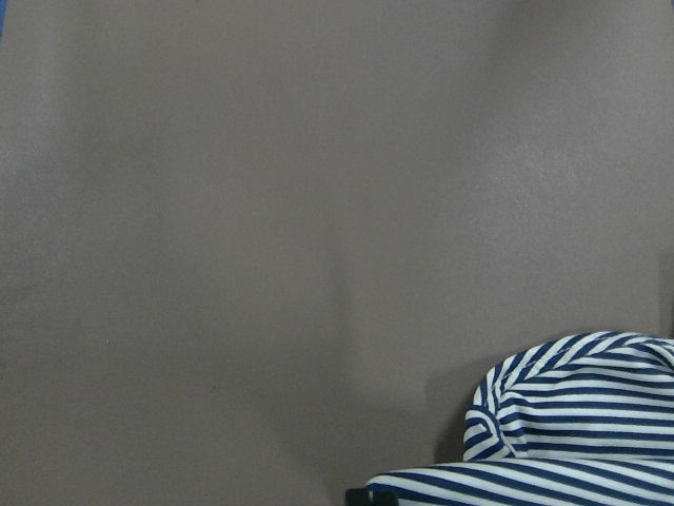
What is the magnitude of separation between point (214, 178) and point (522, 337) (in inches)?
6.82

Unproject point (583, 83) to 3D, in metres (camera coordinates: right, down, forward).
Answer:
(0.134, -0.093, 0.265)

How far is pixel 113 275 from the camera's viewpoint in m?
0.245

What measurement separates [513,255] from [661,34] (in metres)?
0.159

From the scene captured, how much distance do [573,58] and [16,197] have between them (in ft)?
1.019

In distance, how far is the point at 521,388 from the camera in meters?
0.216

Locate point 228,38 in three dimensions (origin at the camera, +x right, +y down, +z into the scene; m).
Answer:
(-0.063, -0.125, 0.282)

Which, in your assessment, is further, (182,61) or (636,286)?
(182,61)

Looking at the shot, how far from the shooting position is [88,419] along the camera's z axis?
22.6 centimetres

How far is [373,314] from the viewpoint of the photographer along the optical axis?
23.5 centimetres

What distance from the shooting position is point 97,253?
0.248m

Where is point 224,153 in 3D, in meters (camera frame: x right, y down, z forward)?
(-0.060, -0.055, 0.262)

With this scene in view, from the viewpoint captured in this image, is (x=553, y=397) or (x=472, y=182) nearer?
(x=553, y=397)

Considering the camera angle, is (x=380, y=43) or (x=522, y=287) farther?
(x=380, y=43)

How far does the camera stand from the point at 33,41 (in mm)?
287

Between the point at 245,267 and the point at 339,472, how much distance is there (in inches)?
4.13

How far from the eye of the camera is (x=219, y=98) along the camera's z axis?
0.271 metres

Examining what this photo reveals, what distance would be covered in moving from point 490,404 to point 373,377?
52mm

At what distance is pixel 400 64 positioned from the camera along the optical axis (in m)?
0.273

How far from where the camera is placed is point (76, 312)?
0.240 meters

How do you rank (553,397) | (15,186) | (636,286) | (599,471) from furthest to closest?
(15,186) → (636,286) → (553,397) → (599,471)

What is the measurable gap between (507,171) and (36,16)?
289 mm

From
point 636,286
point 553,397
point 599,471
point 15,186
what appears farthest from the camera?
point 15,186
